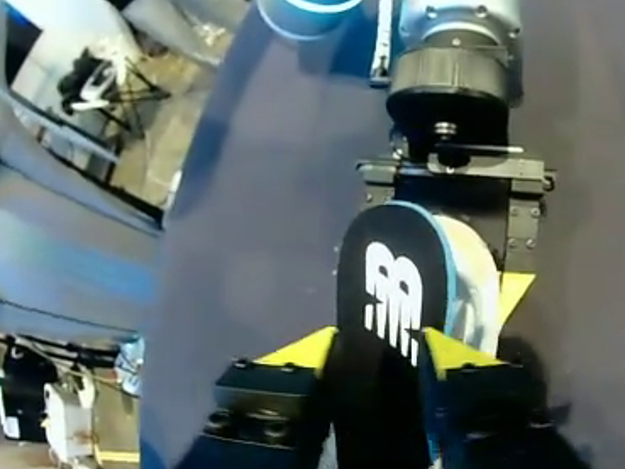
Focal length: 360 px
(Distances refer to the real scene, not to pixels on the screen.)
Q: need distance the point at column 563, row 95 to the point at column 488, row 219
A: roughly 13.8 cm
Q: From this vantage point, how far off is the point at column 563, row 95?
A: Roughly 23.9 cm.
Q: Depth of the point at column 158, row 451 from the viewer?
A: Its depth is about 34.8 cm.
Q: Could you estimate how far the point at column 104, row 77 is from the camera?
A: The depth is 174.3 cm.
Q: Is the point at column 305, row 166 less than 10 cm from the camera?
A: No
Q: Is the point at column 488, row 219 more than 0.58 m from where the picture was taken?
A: No
